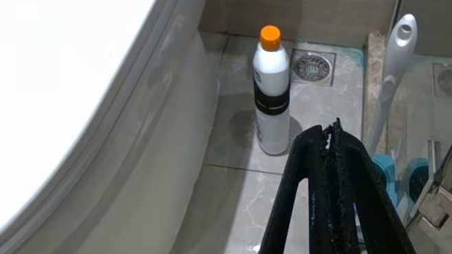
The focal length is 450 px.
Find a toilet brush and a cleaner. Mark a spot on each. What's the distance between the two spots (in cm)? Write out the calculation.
Toilet brush: pixel (391, 80), depth ≈ 47.6 cm
Cleaner: pixel (271, 93), depth ≈ 74.8 cm
Offset across the image ≈ 13.6 cm
Depth offset = 74.8 - 47.6 = 27.2 cm
Total distance = sqrt(offset across the image^2 + depth offset^2) = sqrt(13.6^2 + 27.2^2) = 30.4 cm
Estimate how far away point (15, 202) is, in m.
0.339
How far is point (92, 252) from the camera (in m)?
0.538
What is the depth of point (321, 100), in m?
0.976
